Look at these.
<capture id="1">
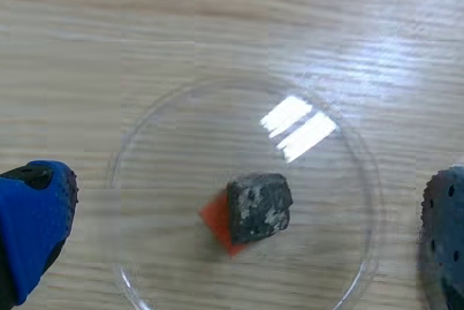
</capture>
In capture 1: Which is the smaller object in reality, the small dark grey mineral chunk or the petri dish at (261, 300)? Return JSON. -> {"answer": "small dark grey mineral chunk"}
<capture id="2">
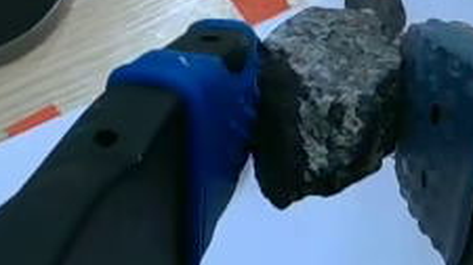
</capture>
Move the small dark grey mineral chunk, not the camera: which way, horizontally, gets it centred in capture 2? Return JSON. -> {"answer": "left"}
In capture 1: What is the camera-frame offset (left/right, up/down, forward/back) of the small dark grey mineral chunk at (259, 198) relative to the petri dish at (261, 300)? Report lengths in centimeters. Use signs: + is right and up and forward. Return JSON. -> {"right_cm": -0.3, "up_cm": 3.6, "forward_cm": -1.6}
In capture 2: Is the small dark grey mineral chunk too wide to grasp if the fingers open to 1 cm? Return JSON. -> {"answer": true}
